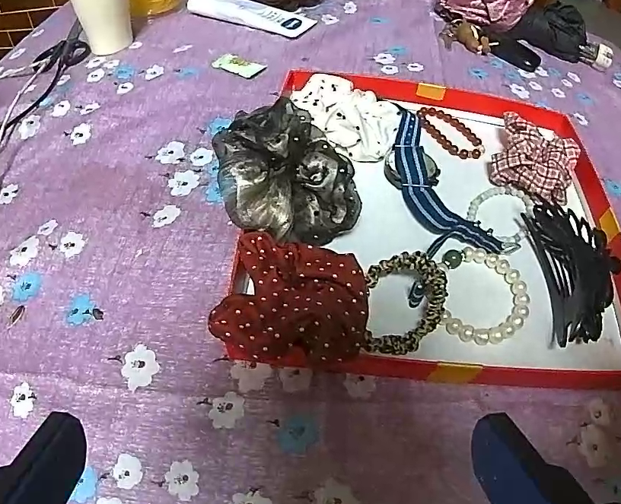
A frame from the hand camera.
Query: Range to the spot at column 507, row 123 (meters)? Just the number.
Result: 0.368
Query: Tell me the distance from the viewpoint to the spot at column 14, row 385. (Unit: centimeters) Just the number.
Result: 23.6
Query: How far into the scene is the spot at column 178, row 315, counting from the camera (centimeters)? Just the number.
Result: 27.5
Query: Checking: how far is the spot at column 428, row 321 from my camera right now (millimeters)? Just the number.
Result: 261
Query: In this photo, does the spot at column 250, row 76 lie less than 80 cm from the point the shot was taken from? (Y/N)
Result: Y
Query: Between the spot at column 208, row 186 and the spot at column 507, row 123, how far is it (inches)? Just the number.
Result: 10.0
